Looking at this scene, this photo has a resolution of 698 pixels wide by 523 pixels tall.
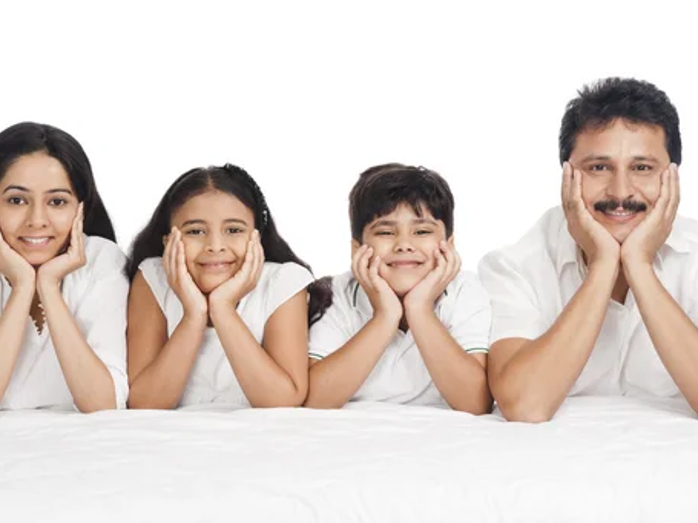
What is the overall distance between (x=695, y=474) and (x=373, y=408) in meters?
1.01

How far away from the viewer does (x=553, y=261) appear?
344cm

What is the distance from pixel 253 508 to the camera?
2.34 metres

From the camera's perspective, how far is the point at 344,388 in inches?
128

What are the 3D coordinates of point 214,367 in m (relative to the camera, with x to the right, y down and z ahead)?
(-0.40, 0.31, 3.43)

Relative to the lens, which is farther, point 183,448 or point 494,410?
point 494,410

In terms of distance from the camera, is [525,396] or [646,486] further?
[525,396]

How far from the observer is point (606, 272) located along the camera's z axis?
3.15 meters

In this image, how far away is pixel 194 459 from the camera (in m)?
2.57

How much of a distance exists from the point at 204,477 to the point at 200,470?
6cm

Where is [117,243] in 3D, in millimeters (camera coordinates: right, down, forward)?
(-727, -58, 3647)

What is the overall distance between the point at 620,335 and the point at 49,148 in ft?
5.73

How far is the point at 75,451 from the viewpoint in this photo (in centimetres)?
267

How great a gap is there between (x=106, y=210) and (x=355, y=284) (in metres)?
0.81

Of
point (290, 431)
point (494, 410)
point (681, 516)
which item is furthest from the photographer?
point (494, 410)

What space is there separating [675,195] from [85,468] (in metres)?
1.75

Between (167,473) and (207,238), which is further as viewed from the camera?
(207,238)

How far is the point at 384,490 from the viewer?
94.8 inches

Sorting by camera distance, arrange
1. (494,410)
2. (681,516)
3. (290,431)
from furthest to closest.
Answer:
(494,410), (290,431), (681,516)

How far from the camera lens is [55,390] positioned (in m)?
3.38

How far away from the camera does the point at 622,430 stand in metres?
2.87

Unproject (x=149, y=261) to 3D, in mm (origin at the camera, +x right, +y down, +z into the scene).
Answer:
(-600, 0, 3498)

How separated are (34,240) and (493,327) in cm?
133
